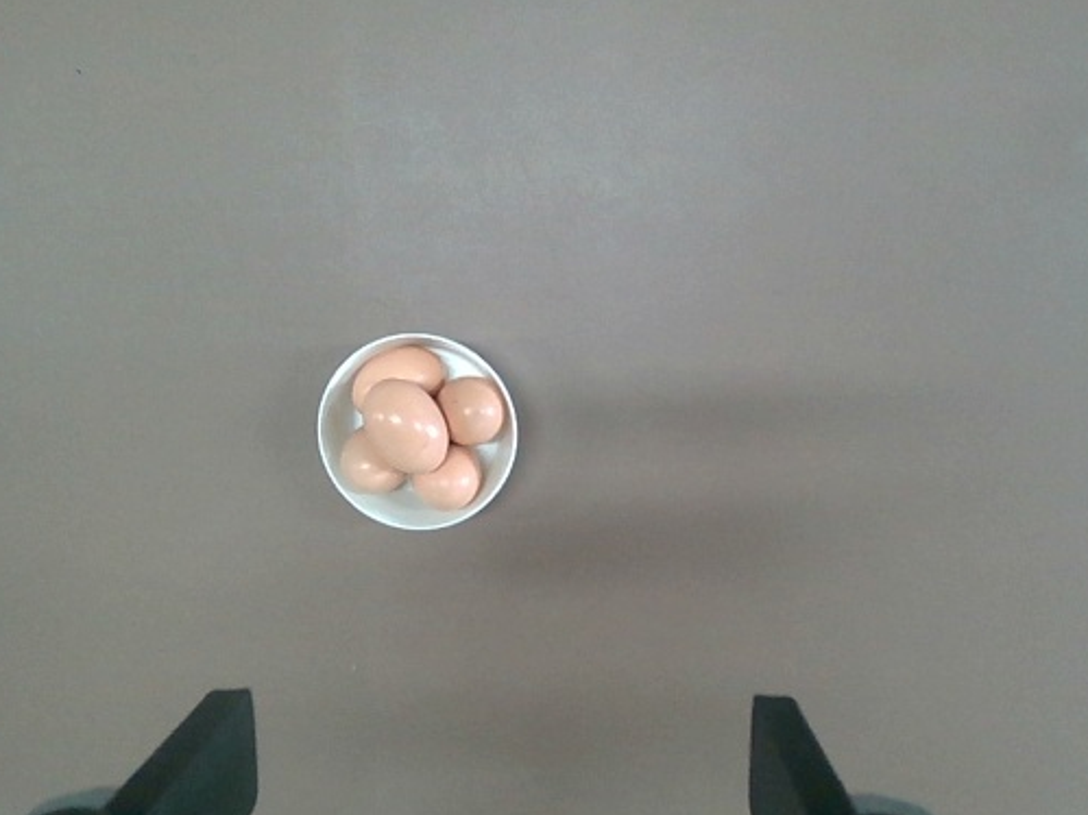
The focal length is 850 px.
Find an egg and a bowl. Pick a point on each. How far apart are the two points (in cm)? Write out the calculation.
Egg: pixel (404, 426), depth ≈ 49.3 cm
Bowl: pixel (400, 508), depth ≈ 51.6 cm
Gap in the image plane ≈ 5.2 cm
Depth gap = 51.6 - 49.3 = 2.3 cm
Total distance = √(gap in the image plane² + depth gap²) = √(5.2² + 2.3²) = 5.7 cm
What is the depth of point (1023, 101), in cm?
51.2
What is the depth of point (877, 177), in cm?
52.0
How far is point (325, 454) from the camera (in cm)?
50.8
